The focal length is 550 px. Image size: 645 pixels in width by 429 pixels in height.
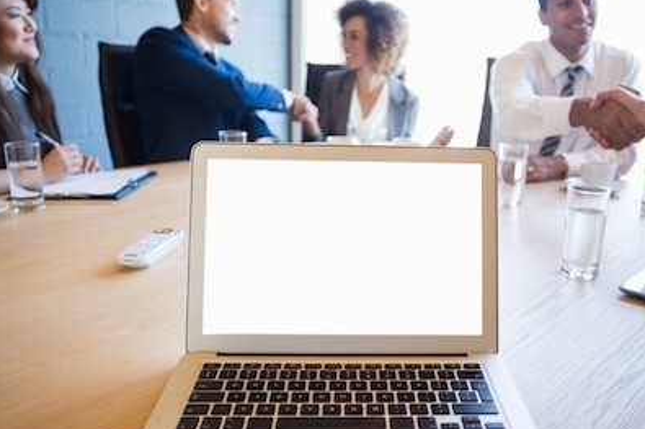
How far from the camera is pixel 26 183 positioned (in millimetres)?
1301

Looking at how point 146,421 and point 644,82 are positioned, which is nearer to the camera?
point 146,421

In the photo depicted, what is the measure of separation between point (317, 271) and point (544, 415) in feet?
0.92

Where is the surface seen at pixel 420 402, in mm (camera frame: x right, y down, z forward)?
(95, 180, 519)

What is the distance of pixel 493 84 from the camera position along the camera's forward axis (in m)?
2.15

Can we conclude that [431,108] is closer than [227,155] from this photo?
No

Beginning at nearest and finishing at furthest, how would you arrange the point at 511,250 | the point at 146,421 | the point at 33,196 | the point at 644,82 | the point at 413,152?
the point at 146,421
the point at 413,152
the point at 511,250
the point at 33,196
the point at 644,82

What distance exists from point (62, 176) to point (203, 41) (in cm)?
135

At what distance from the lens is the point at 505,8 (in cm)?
324

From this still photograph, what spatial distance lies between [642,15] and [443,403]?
2968 mm

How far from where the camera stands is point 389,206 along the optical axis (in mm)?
630

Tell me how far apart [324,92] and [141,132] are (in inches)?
39.6

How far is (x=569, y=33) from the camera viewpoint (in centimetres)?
219

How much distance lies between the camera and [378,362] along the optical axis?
0.58 metres

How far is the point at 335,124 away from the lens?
2.84m

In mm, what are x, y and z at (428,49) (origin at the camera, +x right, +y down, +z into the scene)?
(730, -1126, 3704)

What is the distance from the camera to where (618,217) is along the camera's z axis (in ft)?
4.07

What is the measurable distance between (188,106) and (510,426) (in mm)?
2266

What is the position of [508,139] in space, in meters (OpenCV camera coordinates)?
(0.70, -0.28, 2.02)

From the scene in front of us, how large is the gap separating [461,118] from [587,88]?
152cm

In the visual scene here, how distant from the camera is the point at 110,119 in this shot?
6.92 feet

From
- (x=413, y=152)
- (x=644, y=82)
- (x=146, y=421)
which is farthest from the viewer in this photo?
(x=644, y=82)
